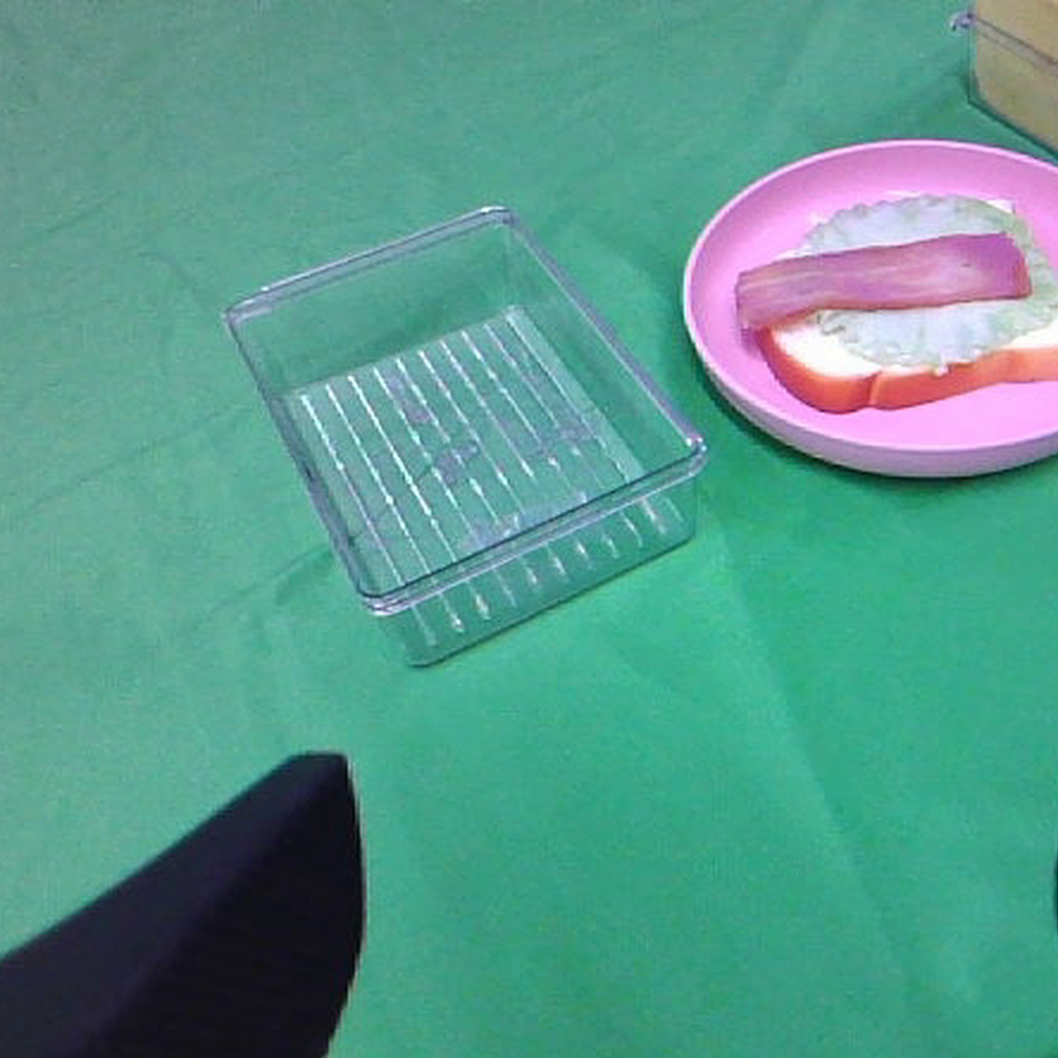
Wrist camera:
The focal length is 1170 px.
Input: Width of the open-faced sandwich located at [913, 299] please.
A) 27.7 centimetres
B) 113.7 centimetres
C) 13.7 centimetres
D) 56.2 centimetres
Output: C
